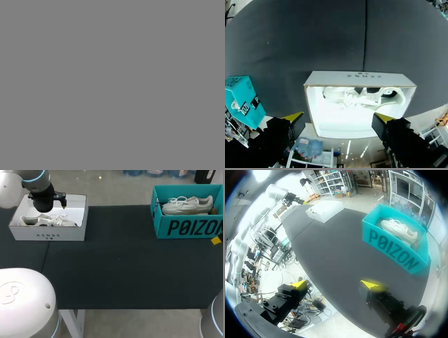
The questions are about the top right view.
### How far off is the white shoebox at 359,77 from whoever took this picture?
Approximately 29.8 centimetres

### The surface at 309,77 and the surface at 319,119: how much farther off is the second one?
Approximately 15.3 centimetres

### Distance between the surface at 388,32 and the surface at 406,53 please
Approximately 11.8 centimetres

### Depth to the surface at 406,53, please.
Approximately 29.2 centimetres

